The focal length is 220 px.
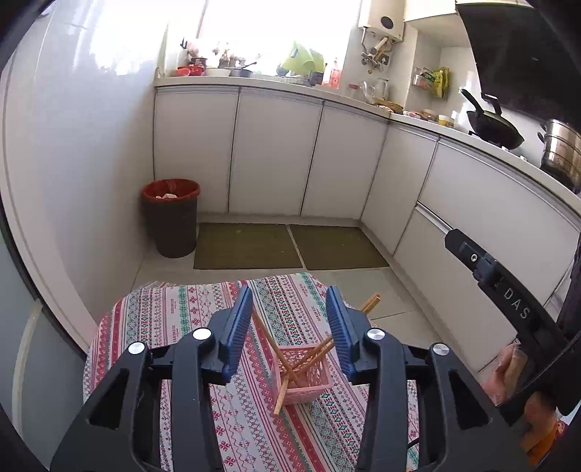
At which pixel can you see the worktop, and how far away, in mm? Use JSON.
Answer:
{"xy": [174, 320], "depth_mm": 399}

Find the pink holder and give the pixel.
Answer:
(305, 377)

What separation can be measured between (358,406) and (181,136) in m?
1.146

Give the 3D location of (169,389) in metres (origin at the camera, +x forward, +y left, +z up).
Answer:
(0.276, 0.207, -0.260)

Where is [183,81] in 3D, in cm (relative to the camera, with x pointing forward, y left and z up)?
(71.8, 46.5, 68.3)

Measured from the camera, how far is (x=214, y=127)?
2.932ft

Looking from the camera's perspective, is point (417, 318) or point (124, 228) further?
point (417, 318)

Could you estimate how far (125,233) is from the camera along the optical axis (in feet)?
2.186

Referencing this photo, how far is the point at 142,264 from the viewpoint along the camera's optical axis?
33.04 inches

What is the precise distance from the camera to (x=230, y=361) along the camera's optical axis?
0.228 ft

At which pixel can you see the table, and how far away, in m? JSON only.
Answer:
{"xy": [153, 327], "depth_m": 0.370}

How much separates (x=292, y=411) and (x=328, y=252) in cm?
92.2

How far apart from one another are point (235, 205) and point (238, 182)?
0.429ft

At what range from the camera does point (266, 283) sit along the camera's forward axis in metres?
0.528

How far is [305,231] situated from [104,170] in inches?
41.68

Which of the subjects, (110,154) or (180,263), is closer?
(110,154)

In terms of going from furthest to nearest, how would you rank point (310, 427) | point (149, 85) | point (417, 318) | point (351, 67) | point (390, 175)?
1. point (351, 67)
2. point (390, 175)
3. point (417, 318)
4. point (149, 85)
5. point (310, 427)

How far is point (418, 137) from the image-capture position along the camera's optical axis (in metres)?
0.858

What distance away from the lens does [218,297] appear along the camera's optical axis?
0.468m

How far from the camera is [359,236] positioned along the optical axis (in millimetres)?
1346
